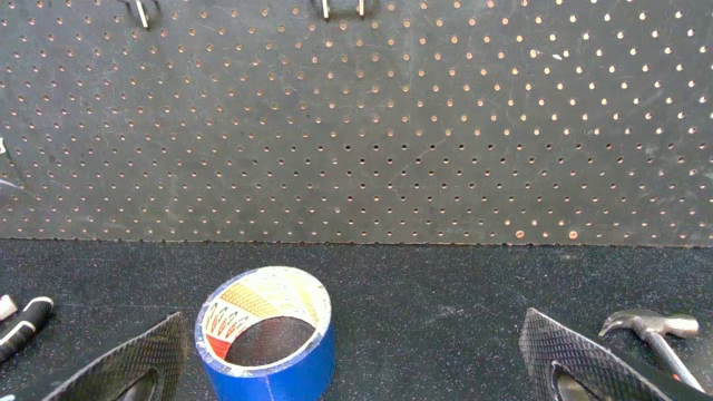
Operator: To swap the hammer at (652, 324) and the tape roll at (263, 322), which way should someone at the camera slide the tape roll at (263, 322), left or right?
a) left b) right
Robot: b
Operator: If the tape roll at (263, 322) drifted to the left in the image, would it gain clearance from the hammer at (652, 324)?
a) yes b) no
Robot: a
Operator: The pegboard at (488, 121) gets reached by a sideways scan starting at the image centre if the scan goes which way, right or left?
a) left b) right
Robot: b
